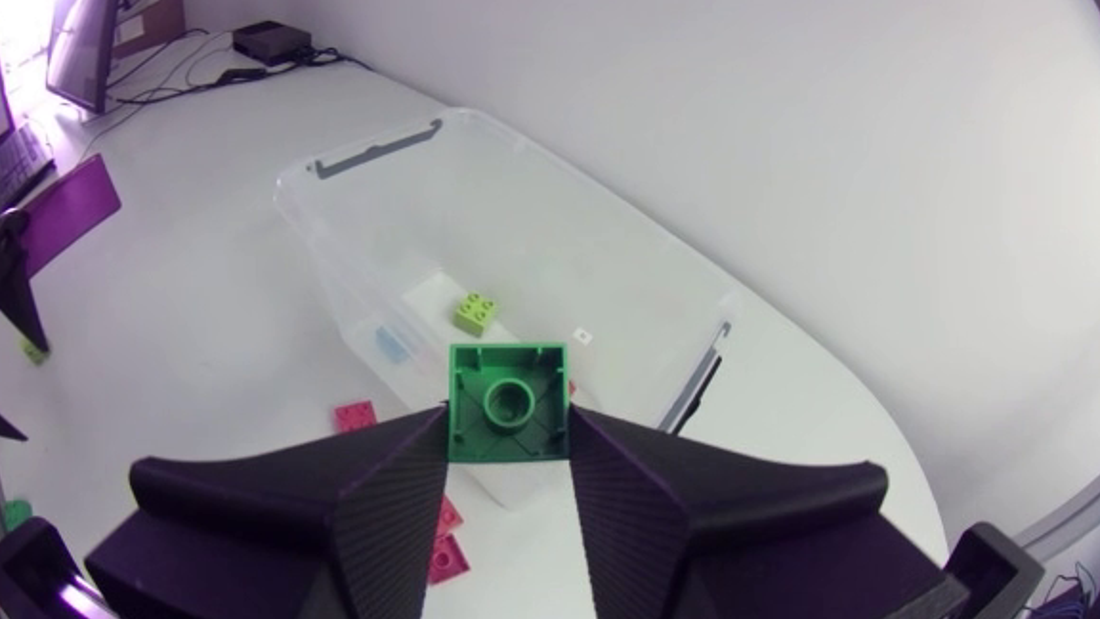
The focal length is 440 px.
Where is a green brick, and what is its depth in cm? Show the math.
Location: (508, 402)
Endpoints: (449, 403), (568, 403)
Size in pixels = 568 − 449 = 119 px
Real size ≈ 3.0 cm
Distance from the camera = focal length × real size / size in pixels = 440 × 3.0 / 119 = 11.1 cm
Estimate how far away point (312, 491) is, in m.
0.04
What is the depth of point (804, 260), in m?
0.51
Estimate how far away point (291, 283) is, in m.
0.41
